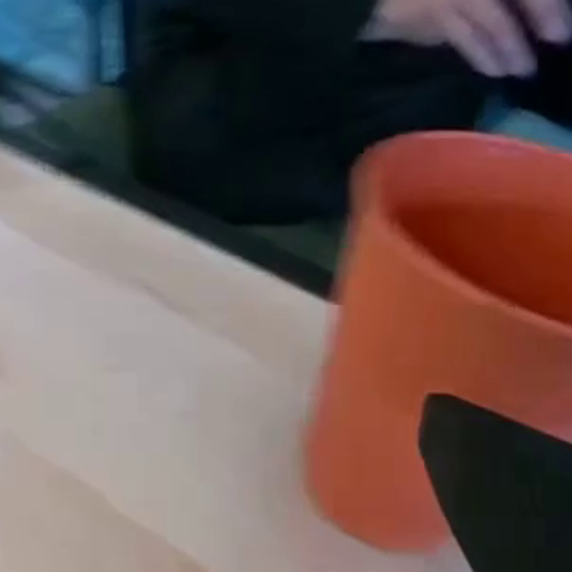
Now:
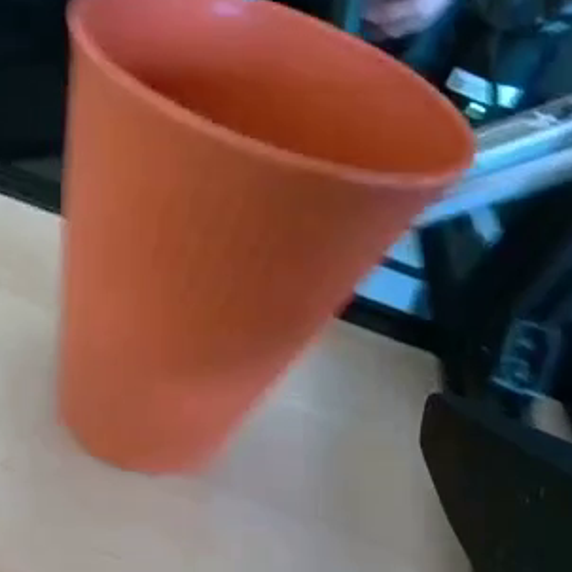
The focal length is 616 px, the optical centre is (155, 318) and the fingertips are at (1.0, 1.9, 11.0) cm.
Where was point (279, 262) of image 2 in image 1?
[515, 393]
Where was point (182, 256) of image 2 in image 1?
[429, 374]
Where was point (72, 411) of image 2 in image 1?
[315, 484]
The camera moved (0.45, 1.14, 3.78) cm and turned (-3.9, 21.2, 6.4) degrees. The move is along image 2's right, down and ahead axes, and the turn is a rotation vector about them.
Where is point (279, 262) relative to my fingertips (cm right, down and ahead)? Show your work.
Match in image 1: (515, 393)
Lens distortion: small
Without the rotation = (515, 393) rotated by (3.9, -21.2, -6.4) degrees = (256, 320)
Parallax in y = 320 - 262 = 58 px
Pixels from centre = 320 - 318 = 2 px
Depth = (focal length × move down - pixels from centre × move ahead) / parallax = (616 × 1.14 - 2 × 3.78) / 58 = (702.24 - 7.56) / 58 = 694.68 / 58 = 12.0 cm
Right of the camera = (x - centre x) × depth / focal length = (279 - 155) × 12.0 / 616 = 2.4 cm
Down from the camera = (y - centre y) × depth / focal length = (262 - 318) × 12.0 / 616 = -1.1 cm
Offset = (right, down, depth) - fingertips = (2.4, -1.1, 12.0) - (1.0, 1.9, 11.0) = (1.4, -3.0, 1.0) cm
Between the fingers? no
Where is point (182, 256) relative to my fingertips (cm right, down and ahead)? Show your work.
Match in image 1: (429, 374)
Lens distortion: small
Without the rotation = (429, 374) rotated by (3.9, -21.2, -6.4) degrees = (187, 313)
Parallax in y = 313 - 256 = 57 px
Pixels from centre = 313 - 318 = -5 px
Depth = (focal length × move down - pixels from centre × move ahead) / parallax = (616 × 1.14 - (-5) × 3.78) / 57 = (702.24 - (-18.9)) / 57 = 721.14 / 57 = 12.7 cm
Right of the camera = (x - centre x) × depth / focal length = (182 - 155) × 12.7 / 616 = 0.6 cm
Down from the camera = (y - centre y) × depth / focal length = (256 - 318) × 12.7 / 616 = -1.3 cm
Offset = (right, down, depth) - fingertips = (0.6, -1.3, 12.7) - (1.0, 1.9, 11.0) = (-0.4, -3.2, 1.7) cm
Between the fingers? no
